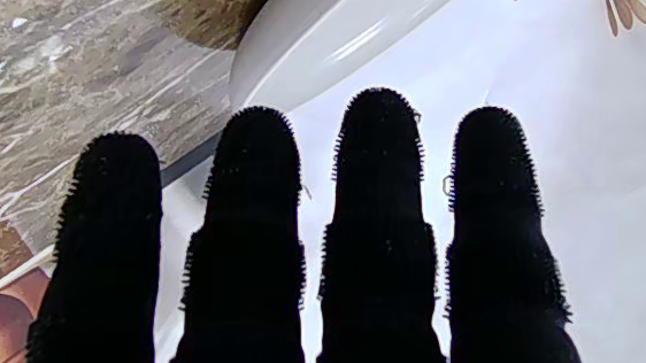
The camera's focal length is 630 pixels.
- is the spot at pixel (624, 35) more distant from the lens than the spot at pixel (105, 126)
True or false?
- true
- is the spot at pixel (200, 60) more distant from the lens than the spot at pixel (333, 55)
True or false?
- false
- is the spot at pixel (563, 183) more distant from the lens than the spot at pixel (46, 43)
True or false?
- true
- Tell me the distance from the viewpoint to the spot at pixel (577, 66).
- 71.3cm
